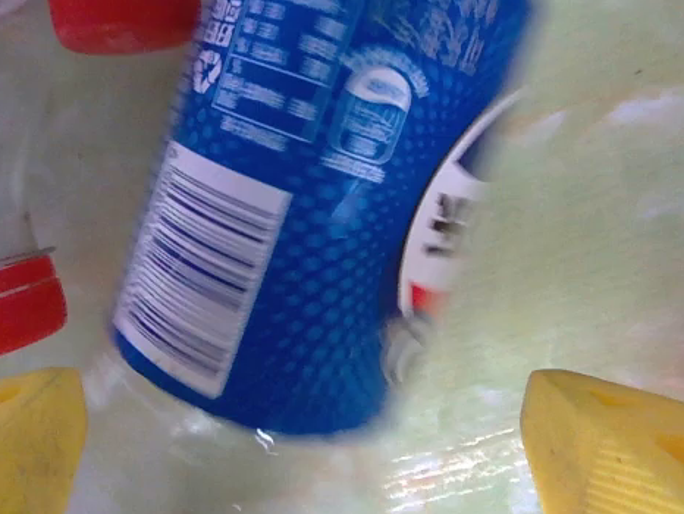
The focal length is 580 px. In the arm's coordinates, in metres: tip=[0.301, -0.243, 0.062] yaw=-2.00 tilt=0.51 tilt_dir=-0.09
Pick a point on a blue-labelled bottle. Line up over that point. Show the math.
Blue-labelled bottle: pixel (310, 168)
Spot straight below the gripper: (303, 362)
Offset right in the image ≈ 0.004 m
Offset up in the image ≈ 0.033 m
Image right, in the arm's axes = (cos(yaw), sin(yaw)) = (cos(-2.00), sin(-2.00)) = (-0.416, -0.909)
Image up, in the arm's axes = (-sin(yaw), cos(yaw)) = (0.909, -0.416)
Move = offset right × image right + offset up × image up = 0.004 × (-0.416, -0.909) + 0.033 × (0.909, -0.416) = (0.028, -0.017) m
Goal = tip + move = (0.301, -0.243) + (0.028, -0.017) = (0.329, -0.260) m
Length of the move = √(0.028² + (-0.017)²) = 0.033 m
Already lined up (within 0.02 m)? 0.033 ≥ 0.02, so no
